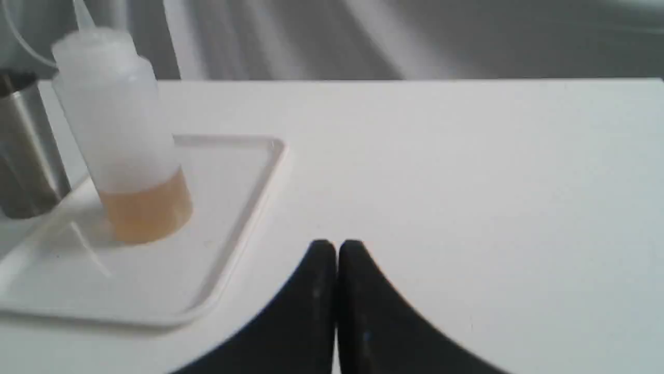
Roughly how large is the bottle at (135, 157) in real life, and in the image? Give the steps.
Physical size ≈ 17.2 cm
Edges: (83, 28), (167, 235)
Apparent size = √((167 - 83)² + (235 - 28)²) = 223 px
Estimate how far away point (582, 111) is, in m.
0.555
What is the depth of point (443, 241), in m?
0.385
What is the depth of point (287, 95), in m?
0.631
